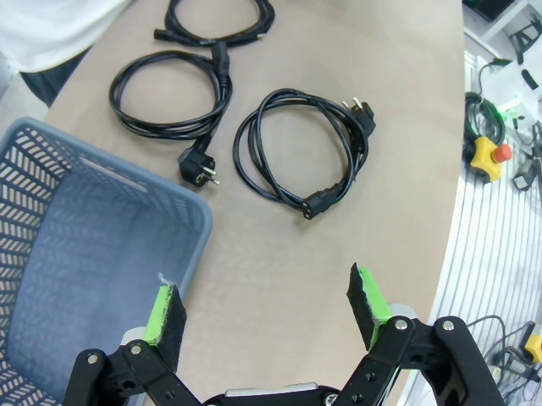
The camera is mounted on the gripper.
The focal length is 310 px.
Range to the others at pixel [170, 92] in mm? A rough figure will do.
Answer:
369 millimeters, roughly.
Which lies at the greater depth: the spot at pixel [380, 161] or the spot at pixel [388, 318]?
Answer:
Probably the spot at pixel [380, 161].
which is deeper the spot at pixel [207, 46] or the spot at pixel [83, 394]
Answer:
The spot at pixel [207, 46] is more distant.
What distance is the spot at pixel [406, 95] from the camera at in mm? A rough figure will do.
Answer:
About 433 millimeters.
